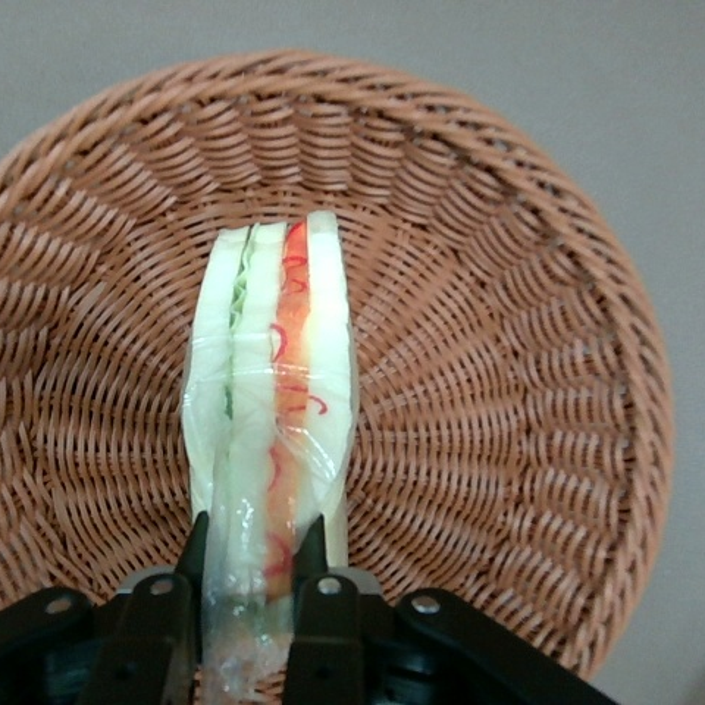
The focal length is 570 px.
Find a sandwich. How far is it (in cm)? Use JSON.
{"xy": [270, 397], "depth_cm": 15.7}
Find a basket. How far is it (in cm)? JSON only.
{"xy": [24, 397], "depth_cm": 24.4}
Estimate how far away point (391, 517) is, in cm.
25.8
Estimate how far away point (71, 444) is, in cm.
24.9
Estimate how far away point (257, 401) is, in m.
0.157
